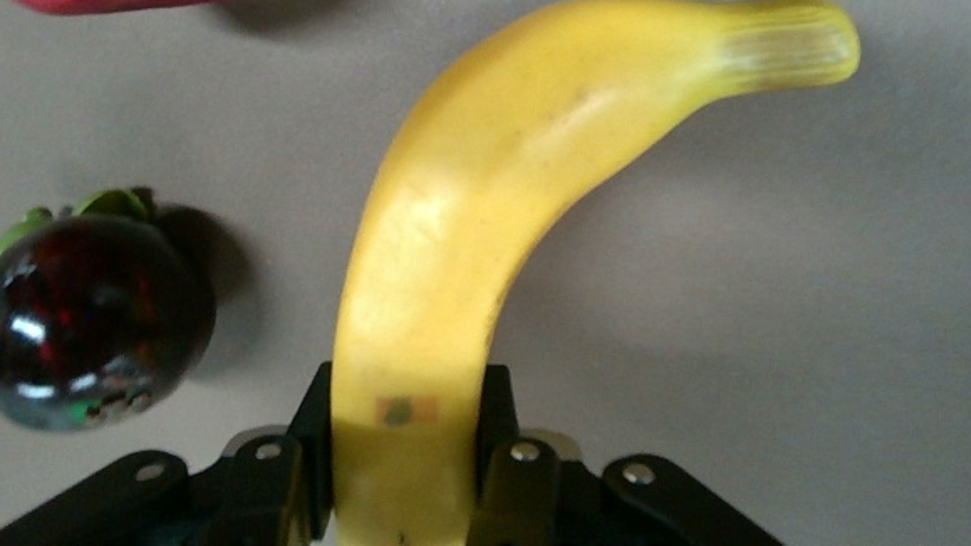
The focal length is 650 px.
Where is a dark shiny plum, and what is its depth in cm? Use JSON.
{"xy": [84, 322], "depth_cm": 16.0}
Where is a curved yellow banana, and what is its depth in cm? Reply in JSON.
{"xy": [465, 272], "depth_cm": 12.5}
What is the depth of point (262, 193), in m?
0.189
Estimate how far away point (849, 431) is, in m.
0.167
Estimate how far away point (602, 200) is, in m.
0.165
